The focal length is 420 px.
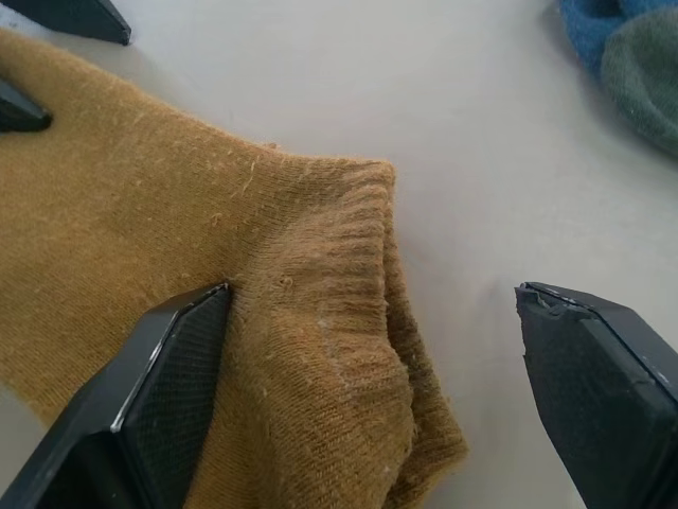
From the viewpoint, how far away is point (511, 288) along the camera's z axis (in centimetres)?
11.3

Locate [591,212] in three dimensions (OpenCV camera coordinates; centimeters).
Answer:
(8.0, -1.3, 12.8)

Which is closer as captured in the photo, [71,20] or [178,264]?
[178,264]

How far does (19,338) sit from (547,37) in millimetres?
208

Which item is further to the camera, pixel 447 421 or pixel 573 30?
pixel 573 30

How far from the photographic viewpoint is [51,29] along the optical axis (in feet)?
0.509

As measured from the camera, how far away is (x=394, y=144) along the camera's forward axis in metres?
0.135

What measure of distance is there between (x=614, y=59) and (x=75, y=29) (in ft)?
0.636

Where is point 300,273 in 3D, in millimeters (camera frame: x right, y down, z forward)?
(-7, 4, 92)

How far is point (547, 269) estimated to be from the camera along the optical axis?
11.7 cm

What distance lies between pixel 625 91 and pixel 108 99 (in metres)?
0.170

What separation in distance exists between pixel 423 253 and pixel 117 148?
0.301 feet

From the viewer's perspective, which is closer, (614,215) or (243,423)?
(243,423)

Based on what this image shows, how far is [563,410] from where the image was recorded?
0.075m

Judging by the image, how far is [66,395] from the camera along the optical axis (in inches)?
3.51

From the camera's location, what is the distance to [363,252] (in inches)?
3.54

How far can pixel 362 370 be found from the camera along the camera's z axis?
0.076 meters

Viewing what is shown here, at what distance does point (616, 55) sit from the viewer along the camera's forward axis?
144mm

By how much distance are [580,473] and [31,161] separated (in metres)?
0.157

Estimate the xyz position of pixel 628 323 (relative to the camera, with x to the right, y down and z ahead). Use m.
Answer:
(0.050, 0.011, 0.069)

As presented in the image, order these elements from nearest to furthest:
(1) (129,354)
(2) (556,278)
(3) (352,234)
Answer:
1. (1) (129,354)
2. (3) (352,234)
3. (2) (556,278)

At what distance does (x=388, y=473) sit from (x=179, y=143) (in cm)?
9.6

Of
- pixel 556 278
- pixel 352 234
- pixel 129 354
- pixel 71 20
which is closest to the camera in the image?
pixel 129 354
